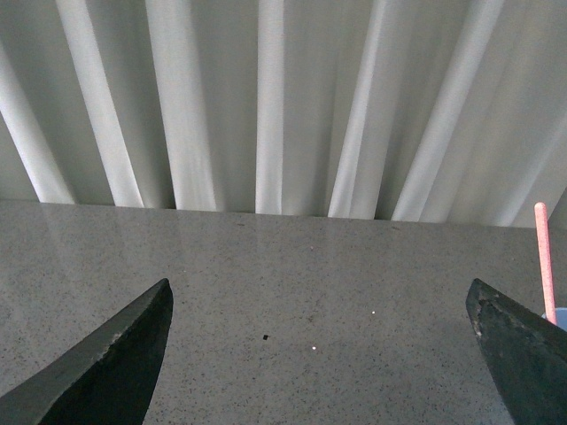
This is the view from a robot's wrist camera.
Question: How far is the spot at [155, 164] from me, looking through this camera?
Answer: Around 63.9 centimeters.

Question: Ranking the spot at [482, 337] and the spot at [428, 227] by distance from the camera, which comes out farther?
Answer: Looks like the spot at [428, 227].

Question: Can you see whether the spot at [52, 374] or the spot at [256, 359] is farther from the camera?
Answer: The spot at [256, 359] is more distant.

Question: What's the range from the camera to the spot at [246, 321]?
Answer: About 44.0 centimeters from the camera.

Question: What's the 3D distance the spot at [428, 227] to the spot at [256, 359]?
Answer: Somewhere around 40.1 centimeters.

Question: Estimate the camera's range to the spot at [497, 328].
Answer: I'd estimate 8.5 centimeters.

